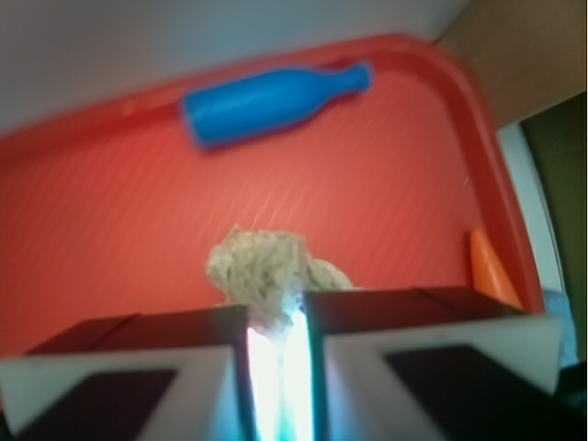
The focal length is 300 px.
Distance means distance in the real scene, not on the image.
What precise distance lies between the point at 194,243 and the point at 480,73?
0.680 ft

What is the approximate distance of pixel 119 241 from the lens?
180 mm

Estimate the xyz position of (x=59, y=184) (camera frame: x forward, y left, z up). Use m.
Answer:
(0.177, 0.134, 0.025)

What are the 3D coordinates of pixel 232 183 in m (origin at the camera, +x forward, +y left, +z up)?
(0.186, 0.028, 0.025)

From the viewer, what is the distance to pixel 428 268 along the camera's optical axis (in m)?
0.19

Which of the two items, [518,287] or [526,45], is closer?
[526,45]

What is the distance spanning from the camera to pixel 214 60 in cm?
16.9

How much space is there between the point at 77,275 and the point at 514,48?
0.28 metres

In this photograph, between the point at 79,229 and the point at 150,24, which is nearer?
the point at 150,24

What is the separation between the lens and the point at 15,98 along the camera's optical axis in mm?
148

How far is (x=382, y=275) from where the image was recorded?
0.19m

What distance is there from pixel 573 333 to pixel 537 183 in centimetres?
11.5

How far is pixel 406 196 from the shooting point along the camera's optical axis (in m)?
0.19

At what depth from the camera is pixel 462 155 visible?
7.79 inches

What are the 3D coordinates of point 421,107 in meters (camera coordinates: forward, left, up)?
(0.199, -0.095, 0.079)

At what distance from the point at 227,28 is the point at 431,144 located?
144 mm

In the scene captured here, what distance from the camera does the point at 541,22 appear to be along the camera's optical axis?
13.2 cm

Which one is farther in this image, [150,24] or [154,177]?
[154,177]

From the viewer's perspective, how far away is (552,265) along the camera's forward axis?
20.4 cm

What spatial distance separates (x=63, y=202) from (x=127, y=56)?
0.10 m

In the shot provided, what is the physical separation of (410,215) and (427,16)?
126 mm
